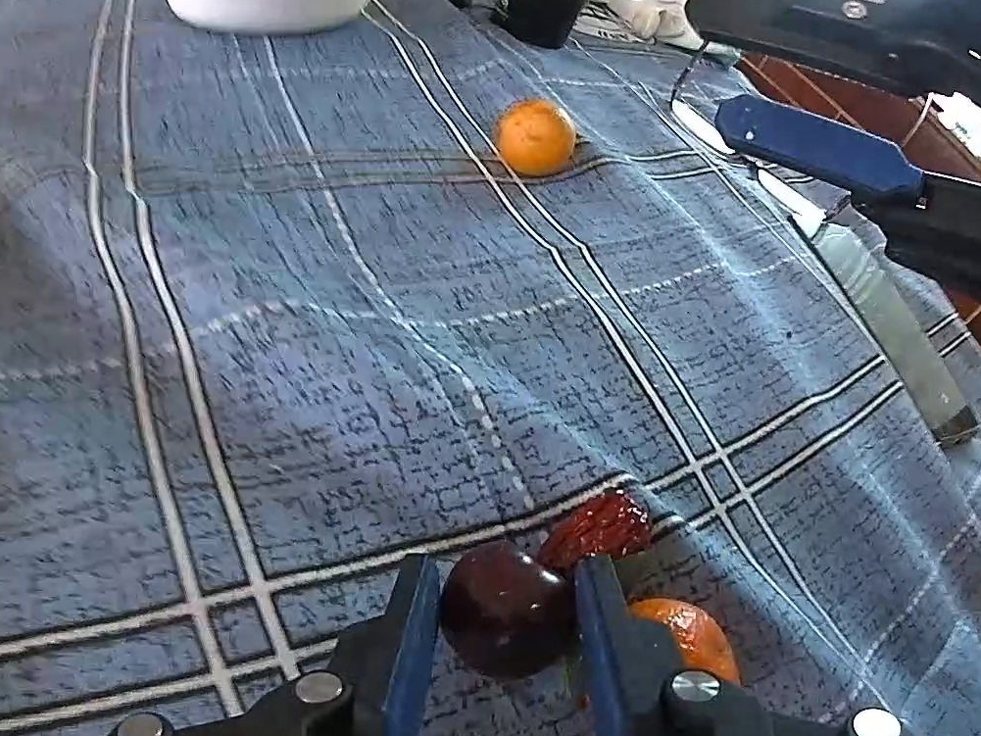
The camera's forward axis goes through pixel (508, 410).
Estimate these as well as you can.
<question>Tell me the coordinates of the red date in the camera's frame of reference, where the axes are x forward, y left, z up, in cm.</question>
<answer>(14.3, -2.2, -2.6)</answer>
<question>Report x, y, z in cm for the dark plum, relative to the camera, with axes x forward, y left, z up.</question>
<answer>(11.3, 0.1, -4.0)</answer>
